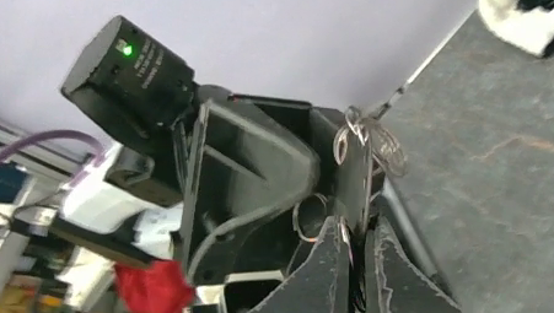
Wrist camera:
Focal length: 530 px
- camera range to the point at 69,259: 141.5 cm
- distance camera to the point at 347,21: 72.9 cm
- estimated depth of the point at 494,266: 44.7 cm
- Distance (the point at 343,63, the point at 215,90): 43.5 cm
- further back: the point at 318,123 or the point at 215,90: The point at 215,90
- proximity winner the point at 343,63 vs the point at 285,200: The point at 285,200
